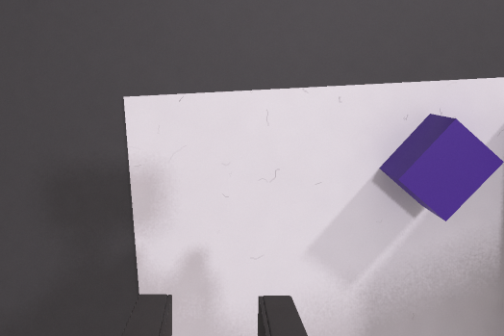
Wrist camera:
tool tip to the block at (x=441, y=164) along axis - 4.1 inches.
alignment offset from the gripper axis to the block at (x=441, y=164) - 4.6 inches right; 0.9 inches up.
